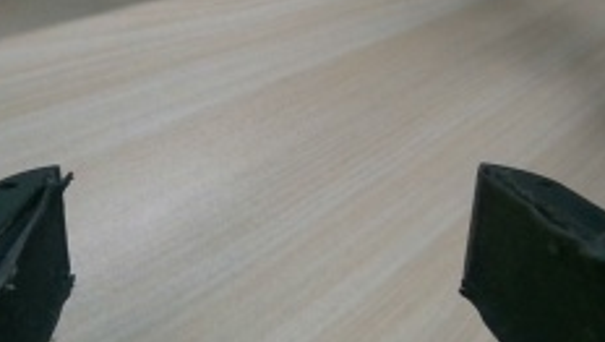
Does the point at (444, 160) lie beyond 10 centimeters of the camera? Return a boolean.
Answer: True
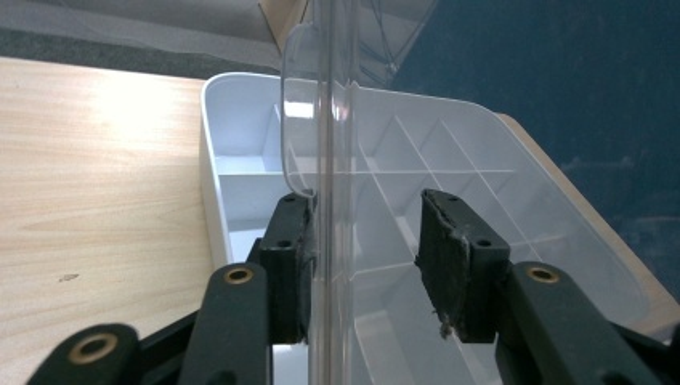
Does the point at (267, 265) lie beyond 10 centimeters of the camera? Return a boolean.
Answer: False
